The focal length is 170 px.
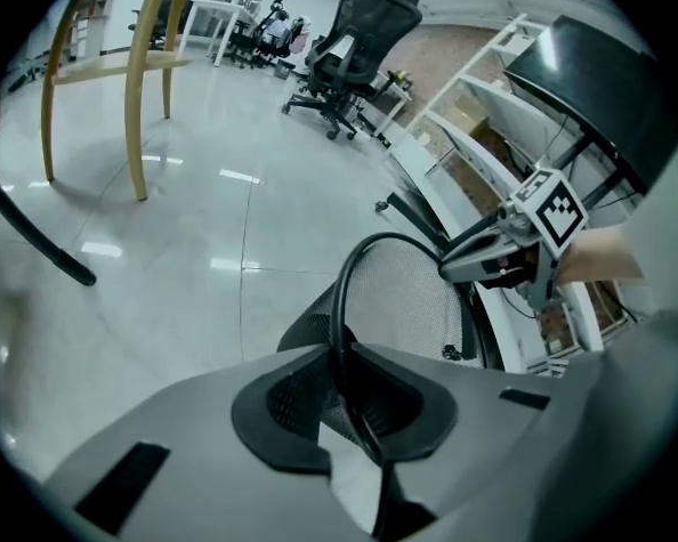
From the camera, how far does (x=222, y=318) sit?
0.272 m

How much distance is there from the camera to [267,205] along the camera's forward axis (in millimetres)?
444

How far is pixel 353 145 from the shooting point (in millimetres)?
1181

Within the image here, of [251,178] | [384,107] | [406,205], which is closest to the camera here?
[251,178]

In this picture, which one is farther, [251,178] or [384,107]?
[384,107]

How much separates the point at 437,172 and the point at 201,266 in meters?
1.996

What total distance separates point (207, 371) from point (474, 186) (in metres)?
1.959

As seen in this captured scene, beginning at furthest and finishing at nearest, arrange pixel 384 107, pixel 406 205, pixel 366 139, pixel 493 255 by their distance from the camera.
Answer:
pixel 384 107
pixel 366 139
pixel 406 205
pixel 493 255

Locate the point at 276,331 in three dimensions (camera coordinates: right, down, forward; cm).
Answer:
(-12.1, 11.9, 31.7)

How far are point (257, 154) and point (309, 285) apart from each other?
0.533 metres

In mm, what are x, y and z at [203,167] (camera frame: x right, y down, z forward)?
(-399, -302, 377)

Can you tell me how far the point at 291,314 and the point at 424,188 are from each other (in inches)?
46.74

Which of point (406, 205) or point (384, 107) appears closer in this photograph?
point (406, 205)

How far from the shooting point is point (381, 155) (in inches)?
59.23

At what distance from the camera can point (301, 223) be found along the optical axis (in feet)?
1.591

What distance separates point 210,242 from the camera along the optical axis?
0.316 m

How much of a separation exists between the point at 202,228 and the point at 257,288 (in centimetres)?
18.7

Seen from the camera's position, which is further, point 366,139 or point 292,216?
point 366,139

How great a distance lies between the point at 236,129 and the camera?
1.748ft

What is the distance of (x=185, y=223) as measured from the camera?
0.297m

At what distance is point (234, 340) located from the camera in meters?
0.268

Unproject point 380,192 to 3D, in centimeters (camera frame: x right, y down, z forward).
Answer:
(24.7, -46.6, 94.2)

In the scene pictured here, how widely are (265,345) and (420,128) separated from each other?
2.583m
